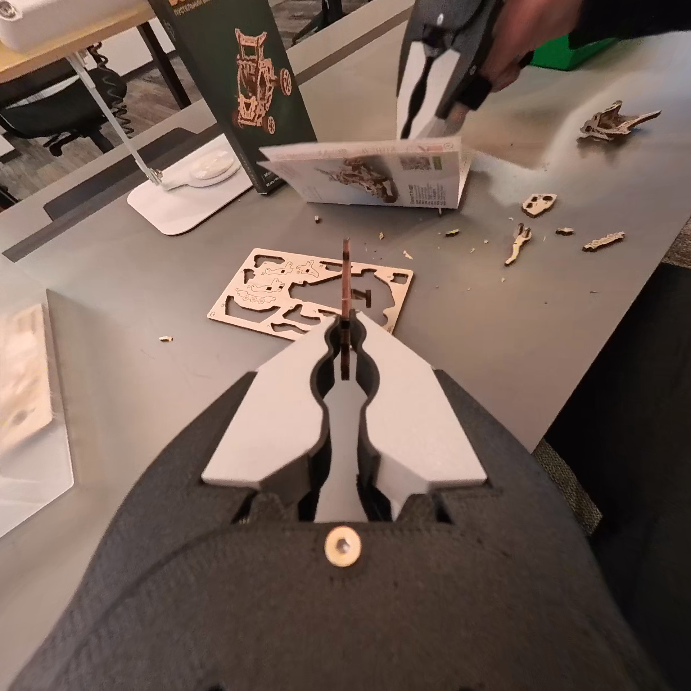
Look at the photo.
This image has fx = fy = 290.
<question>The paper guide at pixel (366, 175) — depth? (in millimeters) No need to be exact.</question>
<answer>254 mm.</answer>
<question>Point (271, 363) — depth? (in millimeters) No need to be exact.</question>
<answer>98 mm.</answer>
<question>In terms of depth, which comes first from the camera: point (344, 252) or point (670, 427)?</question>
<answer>Point (344, 252).</answer>
